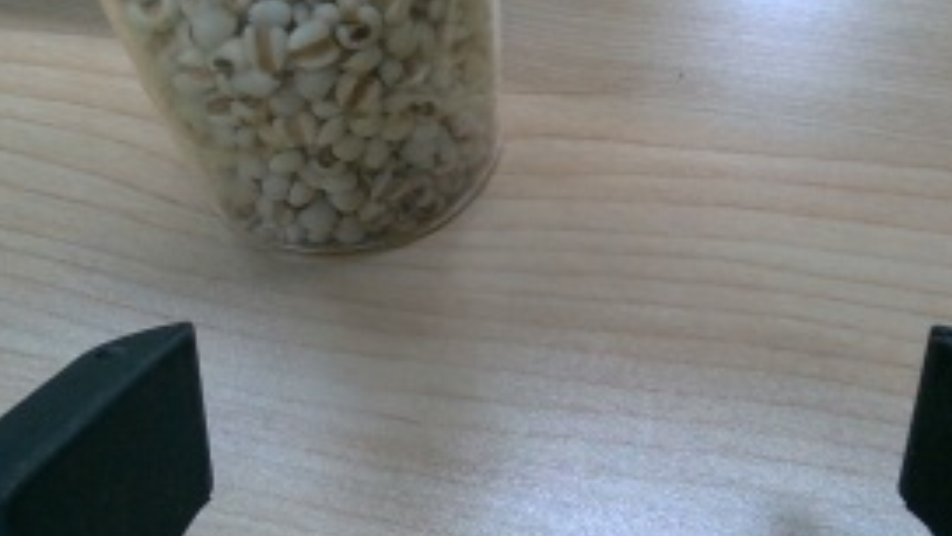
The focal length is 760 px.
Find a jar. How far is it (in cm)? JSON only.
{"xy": [299, 5], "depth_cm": 10.5}
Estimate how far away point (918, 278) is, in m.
0.14
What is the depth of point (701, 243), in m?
0.14
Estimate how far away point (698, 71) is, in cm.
16.9
